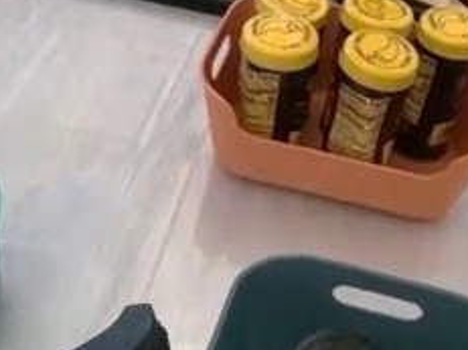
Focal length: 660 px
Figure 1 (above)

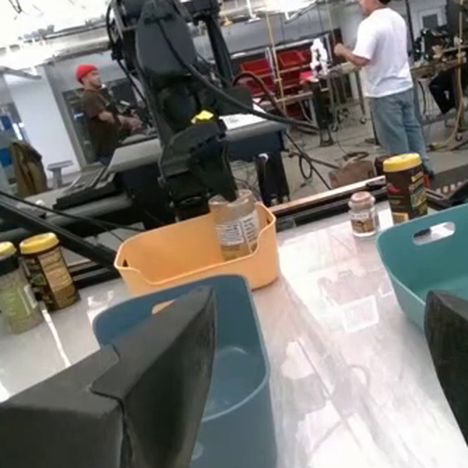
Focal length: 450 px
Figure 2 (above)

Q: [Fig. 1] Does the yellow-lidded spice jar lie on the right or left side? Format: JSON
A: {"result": "right"}
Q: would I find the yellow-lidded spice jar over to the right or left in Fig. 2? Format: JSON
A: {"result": "left"}
